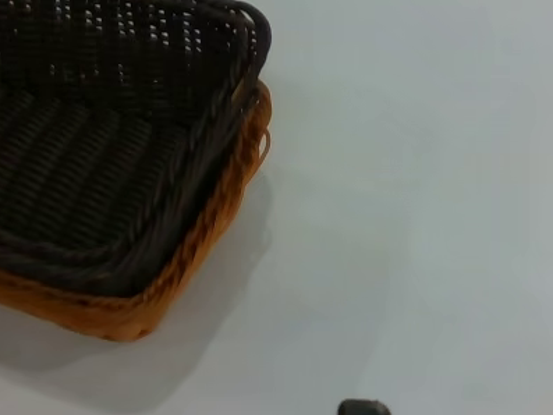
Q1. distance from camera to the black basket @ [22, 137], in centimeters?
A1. I'd say 59 cm.

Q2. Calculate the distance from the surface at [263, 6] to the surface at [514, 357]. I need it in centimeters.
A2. They're about 35 cm apart.

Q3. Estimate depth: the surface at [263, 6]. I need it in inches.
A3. That's 28 in.

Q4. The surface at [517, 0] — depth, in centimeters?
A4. 72 cm or so.

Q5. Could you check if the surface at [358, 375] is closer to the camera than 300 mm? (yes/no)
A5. no

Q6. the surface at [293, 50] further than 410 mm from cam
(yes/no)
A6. yes

